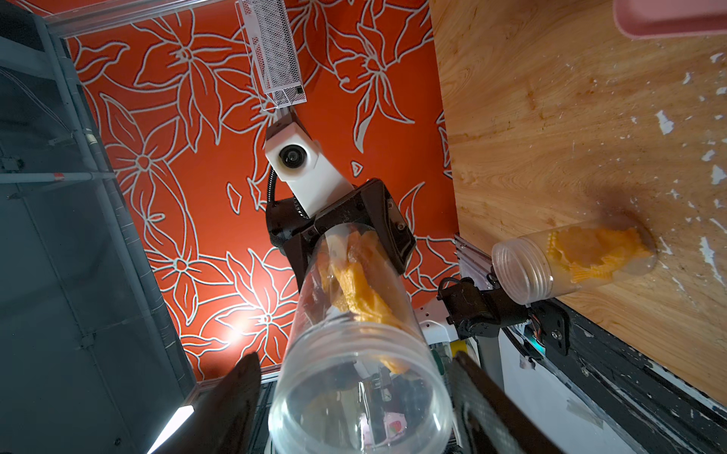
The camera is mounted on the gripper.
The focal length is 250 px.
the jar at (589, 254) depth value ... 25 centimeters.
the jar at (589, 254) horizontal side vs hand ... Right.
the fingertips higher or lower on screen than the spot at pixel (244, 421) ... Higher.
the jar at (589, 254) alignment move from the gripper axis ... 23 centimeters right and 5 centimeters down.
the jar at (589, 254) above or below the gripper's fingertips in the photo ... Above.
